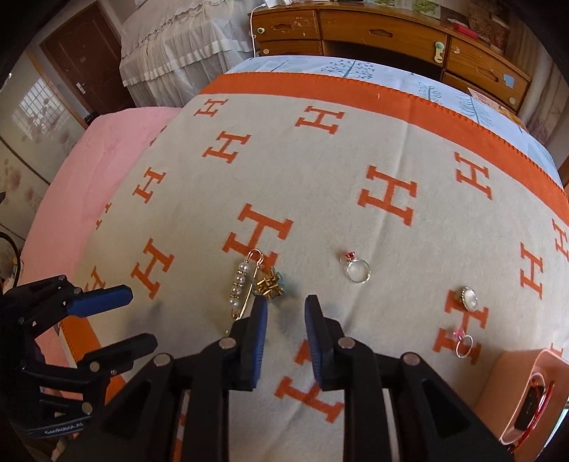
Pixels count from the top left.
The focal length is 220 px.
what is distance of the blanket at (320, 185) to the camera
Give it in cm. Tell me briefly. The blanket at (320, 185) is at a depth of 17.3 cm.
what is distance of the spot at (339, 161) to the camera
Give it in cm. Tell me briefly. The spot at (339, 161) is at a depth of 17.8 cm.
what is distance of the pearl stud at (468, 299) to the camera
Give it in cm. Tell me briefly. The pearl stud at (468, 299) is at a depth of 11.3 cm.
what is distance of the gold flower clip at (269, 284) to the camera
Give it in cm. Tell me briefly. The gold flower clip at (269, 284) is at a depth of 14.1 cm.
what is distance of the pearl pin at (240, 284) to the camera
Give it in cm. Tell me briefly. The pearl pin at (240, 284) is at a depth of 15.3 cm.
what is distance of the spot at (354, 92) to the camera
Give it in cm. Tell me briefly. The spot at (354, 92) is at a depth of 21.8 cm.
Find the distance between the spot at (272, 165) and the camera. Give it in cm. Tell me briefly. From the lens, the spot at (272, 165) is about 19.1 cm away.
